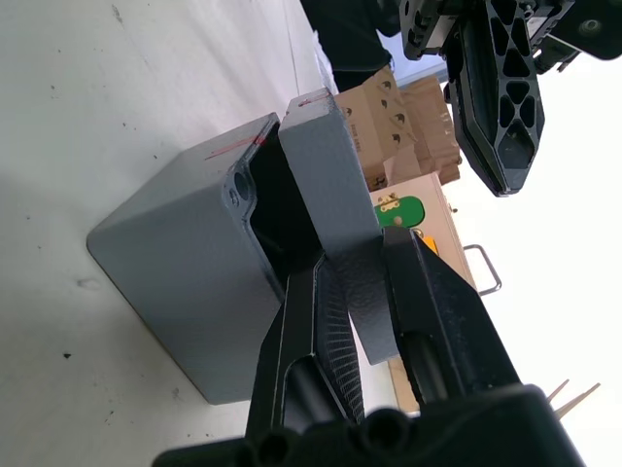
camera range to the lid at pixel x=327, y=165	8.9 cm.
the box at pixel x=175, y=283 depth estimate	9.9 cm.
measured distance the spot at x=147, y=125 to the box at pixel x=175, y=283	6.6 cm.
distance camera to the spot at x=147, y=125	13.4 cm.
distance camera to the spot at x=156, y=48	15.3 cm.
